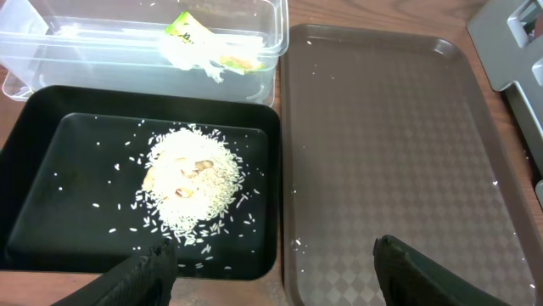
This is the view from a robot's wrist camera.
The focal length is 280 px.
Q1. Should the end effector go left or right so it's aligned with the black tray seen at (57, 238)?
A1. I'd say left.

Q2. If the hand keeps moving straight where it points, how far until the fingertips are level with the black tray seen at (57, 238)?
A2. Around 13.4 centimetres to go.

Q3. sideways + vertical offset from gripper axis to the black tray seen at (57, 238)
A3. Shift 21.5 centimetres left and 12.3 centimetres down.

